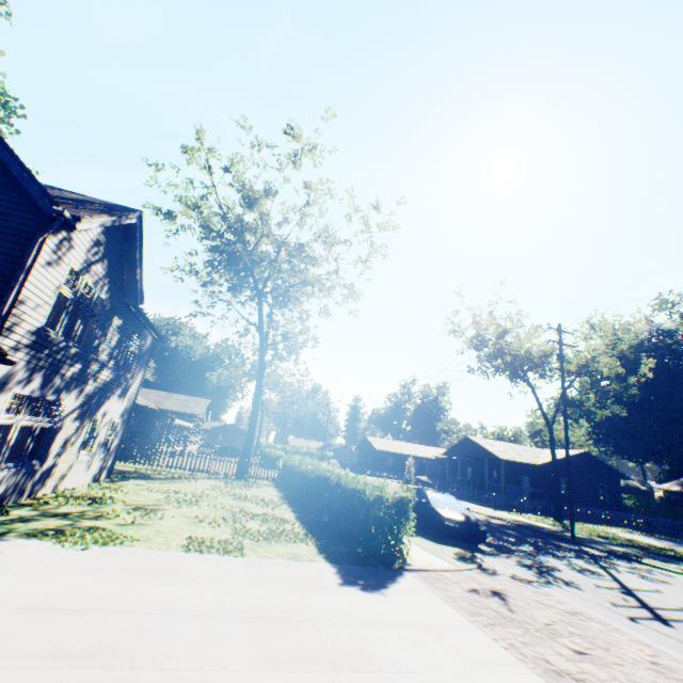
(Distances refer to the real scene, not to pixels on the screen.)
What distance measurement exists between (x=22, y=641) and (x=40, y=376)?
734cm

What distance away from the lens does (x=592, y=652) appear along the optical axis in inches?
213

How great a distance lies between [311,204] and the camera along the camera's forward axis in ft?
76.1

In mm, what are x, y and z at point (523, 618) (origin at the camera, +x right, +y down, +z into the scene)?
(3401, 5176, 6383)

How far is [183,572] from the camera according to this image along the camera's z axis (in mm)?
6246

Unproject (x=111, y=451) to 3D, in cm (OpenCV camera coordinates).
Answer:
(-1028, 494, 1527)

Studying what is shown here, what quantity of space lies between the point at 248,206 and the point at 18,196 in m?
15.2

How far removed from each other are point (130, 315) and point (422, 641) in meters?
14.4

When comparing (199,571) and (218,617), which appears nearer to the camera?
(218,617)

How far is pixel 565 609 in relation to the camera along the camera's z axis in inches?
284

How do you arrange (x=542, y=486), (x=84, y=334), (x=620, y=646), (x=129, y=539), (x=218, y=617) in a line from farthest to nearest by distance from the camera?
1. (x=542, y=486)
2. (x=84, y=334)
3. (x=129, y=539)
4. (x=620, y=646)
5. (x=218, y=617)

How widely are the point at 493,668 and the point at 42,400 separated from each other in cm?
1218

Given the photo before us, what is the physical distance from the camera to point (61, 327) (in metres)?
9.61

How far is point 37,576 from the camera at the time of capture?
527cm

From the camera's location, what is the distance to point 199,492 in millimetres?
15258

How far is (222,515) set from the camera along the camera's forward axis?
1134cm

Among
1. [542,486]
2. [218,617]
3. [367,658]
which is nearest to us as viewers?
[367,658]

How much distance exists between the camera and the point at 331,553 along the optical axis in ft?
29.3

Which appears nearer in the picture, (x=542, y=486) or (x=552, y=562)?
(x=552, y=562)

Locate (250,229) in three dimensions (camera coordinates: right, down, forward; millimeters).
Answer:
(-6279, -7674, 23500)

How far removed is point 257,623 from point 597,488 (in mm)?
44242

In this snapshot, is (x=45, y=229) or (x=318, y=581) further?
(x=45, y=229)

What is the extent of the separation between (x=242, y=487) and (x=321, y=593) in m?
14.2
